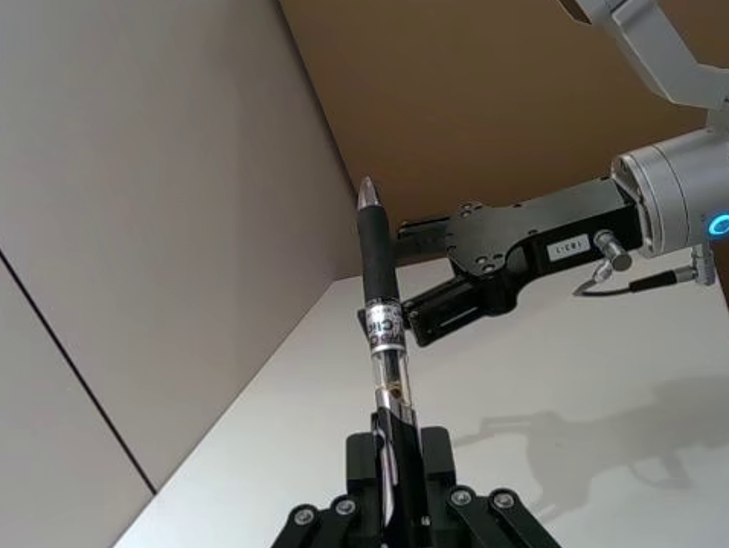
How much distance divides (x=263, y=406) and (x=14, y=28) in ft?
1.41

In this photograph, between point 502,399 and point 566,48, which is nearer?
point 502,399

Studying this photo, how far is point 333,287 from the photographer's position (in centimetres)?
89.3

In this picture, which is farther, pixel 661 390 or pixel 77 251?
pixel 77 251

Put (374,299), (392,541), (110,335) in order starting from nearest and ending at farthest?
(392,541) < (374,299) < (110,335)

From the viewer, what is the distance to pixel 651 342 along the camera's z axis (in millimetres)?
517

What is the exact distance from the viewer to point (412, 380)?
0.59 meters

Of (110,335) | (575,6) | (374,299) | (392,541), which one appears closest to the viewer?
(392,541)

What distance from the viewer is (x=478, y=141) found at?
818mm

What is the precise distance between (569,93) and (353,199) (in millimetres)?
381

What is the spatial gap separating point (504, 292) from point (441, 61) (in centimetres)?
56.2

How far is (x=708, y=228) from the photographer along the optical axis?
29.1cm

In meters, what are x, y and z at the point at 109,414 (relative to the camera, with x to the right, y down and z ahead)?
(-0.232, 0.127, 0.553)

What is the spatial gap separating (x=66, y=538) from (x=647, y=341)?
20.37 inches

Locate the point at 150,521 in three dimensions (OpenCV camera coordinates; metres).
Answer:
(-0.188, 0.217, 0.538)

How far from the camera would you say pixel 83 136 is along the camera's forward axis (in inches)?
22.16

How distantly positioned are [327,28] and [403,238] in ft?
1.79

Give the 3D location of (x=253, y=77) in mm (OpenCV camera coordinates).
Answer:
(-147, -263, 794)

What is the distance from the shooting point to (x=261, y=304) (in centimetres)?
75.6

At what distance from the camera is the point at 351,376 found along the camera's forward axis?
2.120ft

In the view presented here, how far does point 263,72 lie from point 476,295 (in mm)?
619

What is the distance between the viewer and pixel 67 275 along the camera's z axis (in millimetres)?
536

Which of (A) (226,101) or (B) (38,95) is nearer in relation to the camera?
(B) (38,95)
